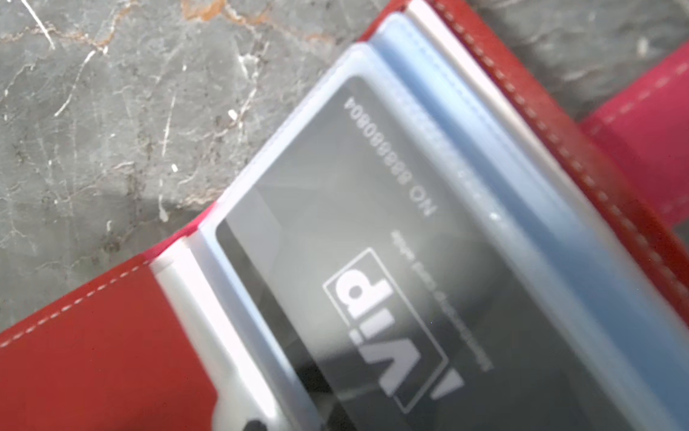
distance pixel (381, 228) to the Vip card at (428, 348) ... 24mm
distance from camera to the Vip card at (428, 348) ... 84mm
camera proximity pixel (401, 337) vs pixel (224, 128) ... pixel (401, 337)
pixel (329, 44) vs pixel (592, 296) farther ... pixel (329, 44)
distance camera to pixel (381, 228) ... 85mm
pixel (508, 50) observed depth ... 81mm
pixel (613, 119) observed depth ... 78mm
